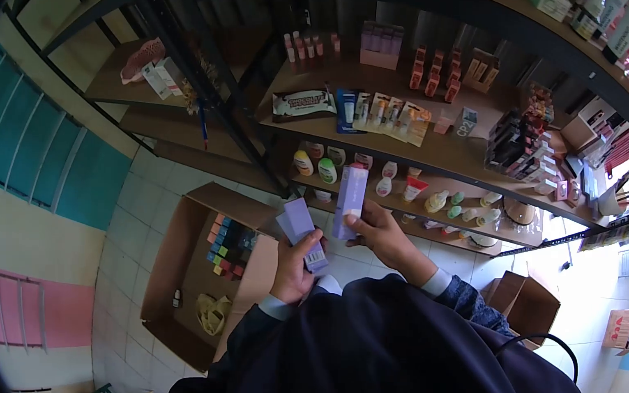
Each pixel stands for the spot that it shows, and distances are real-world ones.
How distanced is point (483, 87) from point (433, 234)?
88.8 cm

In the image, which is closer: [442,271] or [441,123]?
[442,271]

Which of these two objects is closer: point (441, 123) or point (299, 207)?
point (299, 207)

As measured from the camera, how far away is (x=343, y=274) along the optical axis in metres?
1.299

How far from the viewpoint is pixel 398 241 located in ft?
1.146

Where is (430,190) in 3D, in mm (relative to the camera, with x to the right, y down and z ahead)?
(435, -20, 881)

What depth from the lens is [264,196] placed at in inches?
59.11

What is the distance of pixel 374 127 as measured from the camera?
0.573 meters

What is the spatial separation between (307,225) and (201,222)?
0.724 m

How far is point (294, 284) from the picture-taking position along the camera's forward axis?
376 millimetres

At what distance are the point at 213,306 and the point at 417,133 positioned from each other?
0.909m

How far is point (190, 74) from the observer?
1.665ft

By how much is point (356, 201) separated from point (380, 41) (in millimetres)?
452

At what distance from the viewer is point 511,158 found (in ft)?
1.414

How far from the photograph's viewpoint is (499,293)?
91.6 centimetres

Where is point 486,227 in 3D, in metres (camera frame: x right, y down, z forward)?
(0.701, 0.131, 0.860)

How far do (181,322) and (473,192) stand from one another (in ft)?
4.164

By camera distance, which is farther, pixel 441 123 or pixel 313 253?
pixel 441 123

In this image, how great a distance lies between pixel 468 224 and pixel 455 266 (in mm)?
476

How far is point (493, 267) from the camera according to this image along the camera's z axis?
3.842 feet

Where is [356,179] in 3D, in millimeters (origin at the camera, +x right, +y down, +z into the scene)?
(63, -25, 372)
